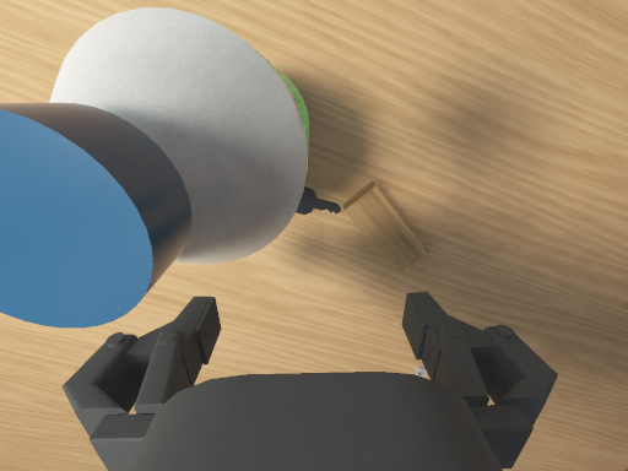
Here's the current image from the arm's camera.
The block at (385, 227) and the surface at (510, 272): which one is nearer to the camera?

the block at (385, 227)

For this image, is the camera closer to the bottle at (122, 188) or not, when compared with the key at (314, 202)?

yes

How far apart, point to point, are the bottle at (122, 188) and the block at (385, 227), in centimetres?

~17.6 centimetres

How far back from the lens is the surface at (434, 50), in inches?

~6.3 inches

